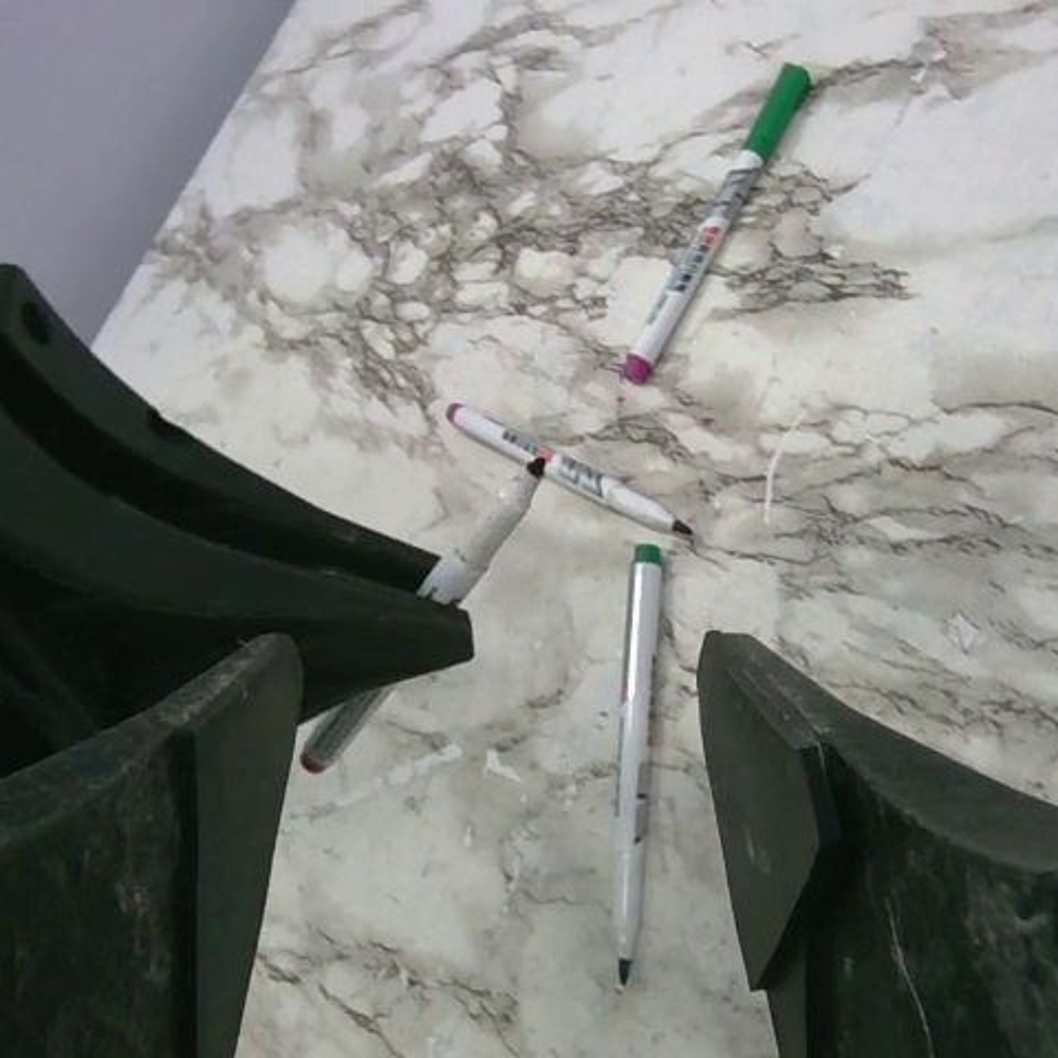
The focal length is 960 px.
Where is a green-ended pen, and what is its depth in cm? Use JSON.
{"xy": [794, 82], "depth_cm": 36.5}
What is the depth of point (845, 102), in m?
0.360
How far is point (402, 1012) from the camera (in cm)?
31.4
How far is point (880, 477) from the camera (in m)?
0.293
